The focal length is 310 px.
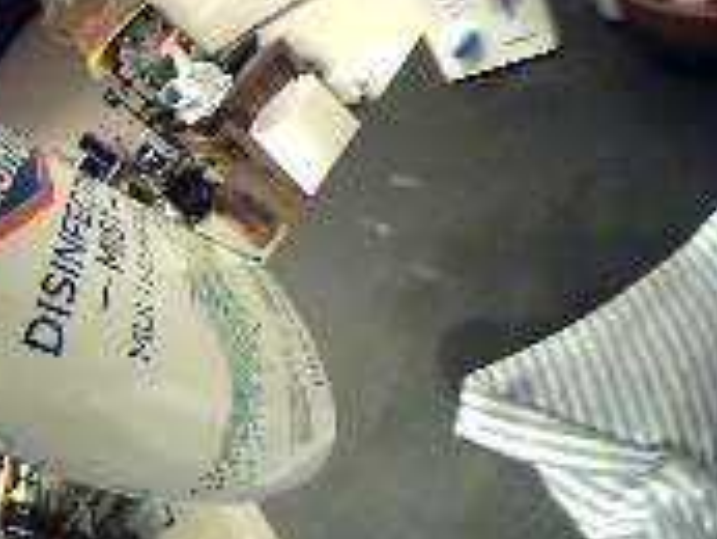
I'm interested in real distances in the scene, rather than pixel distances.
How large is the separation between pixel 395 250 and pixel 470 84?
0.256 meters

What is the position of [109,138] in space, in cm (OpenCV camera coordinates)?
(-424.3, -200.5, 394.1)

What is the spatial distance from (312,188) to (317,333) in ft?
2.486

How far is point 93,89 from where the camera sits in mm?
3432

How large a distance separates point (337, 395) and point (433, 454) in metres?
0.105

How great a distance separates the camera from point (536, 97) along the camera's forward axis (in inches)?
12.08

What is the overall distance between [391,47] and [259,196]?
84.7 cm

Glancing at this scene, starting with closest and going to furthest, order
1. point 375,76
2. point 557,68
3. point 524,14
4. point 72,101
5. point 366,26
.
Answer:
point 524,14, point 557,68, point 366,26, point 375,76, point 72,101

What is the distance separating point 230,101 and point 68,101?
5.365 meters

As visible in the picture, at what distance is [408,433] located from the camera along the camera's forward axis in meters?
0.255

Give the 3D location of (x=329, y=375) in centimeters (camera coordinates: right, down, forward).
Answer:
(-2.7, 10.7, 31.9)

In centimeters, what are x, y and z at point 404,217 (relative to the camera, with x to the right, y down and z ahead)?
(5.2, -5.7, 35.3)

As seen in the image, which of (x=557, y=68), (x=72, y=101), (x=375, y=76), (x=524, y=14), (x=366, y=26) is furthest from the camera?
(x=72, y=101)

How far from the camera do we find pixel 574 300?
0.742 ft

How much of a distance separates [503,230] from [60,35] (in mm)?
2418

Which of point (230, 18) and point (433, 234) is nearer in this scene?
point (433, 234)

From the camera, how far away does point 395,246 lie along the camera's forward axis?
344 millimetres

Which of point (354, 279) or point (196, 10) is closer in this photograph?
point (354, 279)

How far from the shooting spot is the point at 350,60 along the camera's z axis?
938mm

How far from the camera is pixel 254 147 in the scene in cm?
100.5

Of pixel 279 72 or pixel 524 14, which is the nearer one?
pixel 524 14

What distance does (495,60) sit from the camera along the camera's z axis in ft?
1.106

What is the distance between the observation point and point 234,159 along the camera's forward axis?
108.3 centimetres
